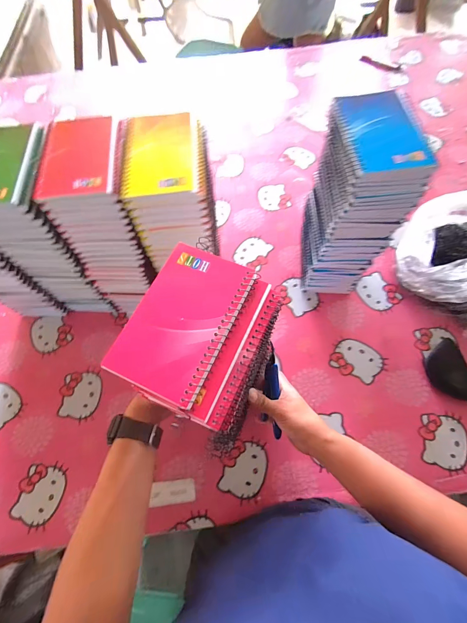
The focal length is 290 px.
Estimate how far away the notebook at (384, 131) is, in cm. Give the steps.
Edge pixels: (334, 99), (435, 168)
True size ≈ 13.9 cm
Apparent size = √((435 - 334)² + (168 - 99)²) = 122 px
Depth = focal length × true size / apparent size = 290 × 13.9 / 122 = 33.0 cm
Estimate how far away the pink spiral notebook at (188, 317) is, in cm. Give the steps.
Edge pixels: (212, 254), (143, 392)
True size ≈ 13.4 cm
Apparent size = √((212 - 143)² + (392 - 254)²) = 154 px
Depth = focal length × true size / apparent size = 290 × 13.4 / 154 = 25.2 cm
